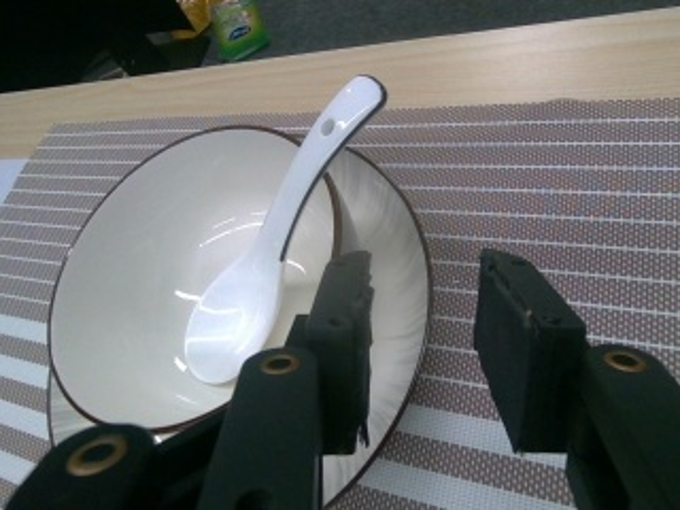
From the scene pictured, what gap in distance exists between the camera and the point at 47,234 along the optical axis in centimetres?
32.7

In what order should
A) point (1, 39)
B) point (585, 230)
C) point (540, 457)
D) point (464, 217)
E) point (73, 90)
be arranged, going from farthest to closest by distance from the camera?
point (1, 39), point (73, 90), point (464, 217), point (585, 230), point (540, 457)

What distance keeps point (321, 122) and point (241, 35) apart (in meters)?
1.483

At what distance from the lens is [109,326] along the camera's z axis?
18.7 centimetres

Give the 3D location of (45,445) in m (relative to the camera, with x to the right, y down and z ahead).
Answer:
(-0.150, 0.098, 0.250)

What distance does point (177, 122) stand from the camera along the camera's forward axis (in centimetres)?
32.4

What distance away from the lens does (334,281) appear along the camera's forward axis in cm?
9.0

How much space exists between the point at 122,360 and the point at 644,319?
19.7 centimetres

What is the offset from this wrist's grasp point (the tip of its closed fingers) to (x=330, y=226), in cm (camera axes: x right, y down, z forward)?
(-2.2, -1.8, 6.7)

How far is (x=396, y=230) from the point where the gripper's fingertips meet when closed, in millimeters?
80

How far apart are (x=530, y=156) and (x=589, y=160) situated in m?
0.026

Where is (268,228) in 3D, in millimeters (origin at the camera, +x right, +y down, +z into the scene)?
(-26, -10, 173)

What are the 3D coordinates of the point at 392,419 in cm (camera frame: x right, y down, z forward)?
(1.7, 5.4, 15.2)

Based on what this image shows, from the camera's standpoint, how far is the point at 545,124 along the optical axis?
21.3 cm

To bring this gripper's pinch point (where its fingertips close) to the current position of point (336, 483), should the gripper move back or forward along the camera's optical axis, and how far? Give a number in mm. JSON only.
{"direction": "forward", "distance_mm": 42}

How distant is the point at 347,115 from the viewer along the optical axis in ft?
0.481

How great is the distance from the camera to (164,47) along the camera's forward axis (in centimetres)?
157.1

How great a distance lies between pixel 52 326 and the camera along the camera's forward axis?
0.174 m

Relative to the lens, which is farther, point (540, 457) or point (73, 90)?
point (73, 90)

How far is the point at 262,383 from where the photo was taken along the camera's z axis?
0.216ft

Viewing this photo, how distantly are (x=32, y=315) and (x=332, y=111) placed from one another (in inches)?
9.79

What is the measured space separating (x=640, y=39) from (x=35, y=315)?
38.6 centimetres

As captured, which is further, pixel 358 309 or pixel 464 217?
pixel 464 217

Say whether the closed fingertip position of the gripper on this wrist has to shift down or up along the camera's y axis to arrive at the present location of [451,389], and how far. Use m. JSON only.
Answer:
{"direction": "down", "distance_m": 0.047}

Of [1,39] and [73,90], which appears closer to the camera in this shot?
[73,90]

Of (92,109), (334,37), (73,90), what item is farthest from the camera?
(334,37)

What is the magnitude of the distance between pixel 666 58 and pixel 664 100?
5.4cm
